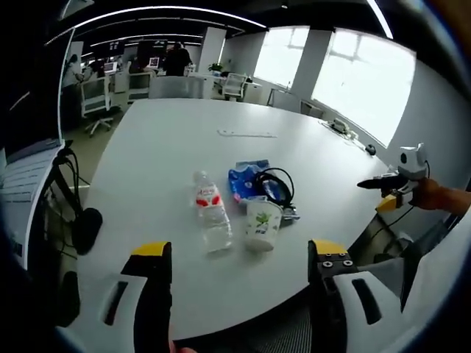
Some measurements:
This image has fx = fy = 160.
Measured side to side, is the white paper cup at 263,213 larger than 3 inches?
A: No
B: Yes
A
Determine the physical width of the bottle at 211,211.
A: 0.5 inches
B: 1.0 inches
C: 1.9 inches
C
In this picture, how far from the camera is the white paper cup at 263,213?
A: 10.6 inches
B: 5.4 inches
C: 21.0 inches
A
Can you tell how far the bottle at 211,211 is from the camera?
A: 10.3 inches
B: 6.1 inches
A
